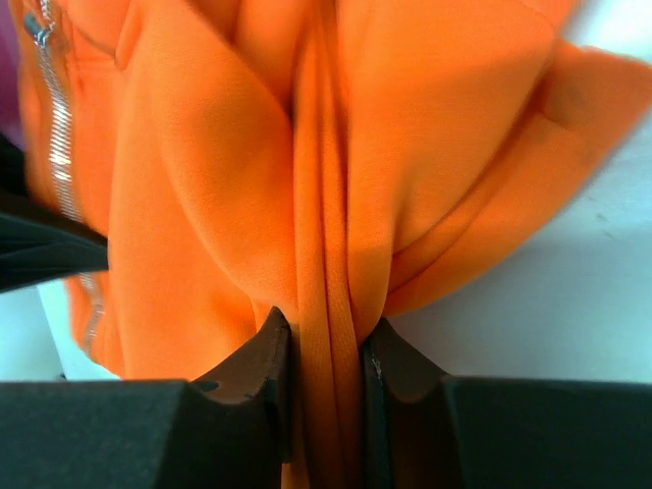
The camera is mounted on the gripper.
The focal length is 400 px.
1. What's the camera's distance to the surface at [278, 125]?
Roughly 12.3 centimetres.
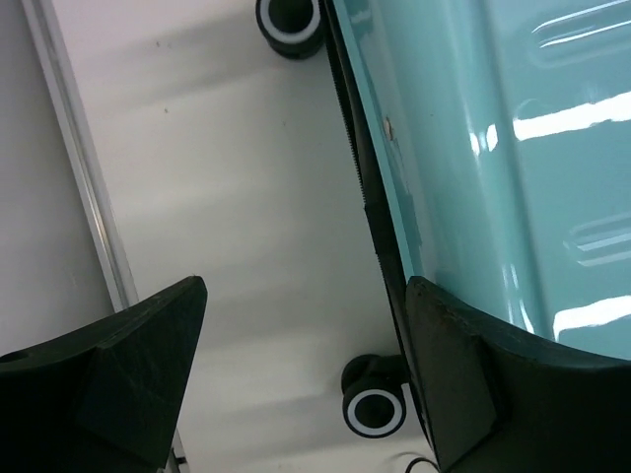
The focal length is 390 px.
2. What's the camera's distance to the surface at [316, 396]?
Roughly 37.4 centimetres.
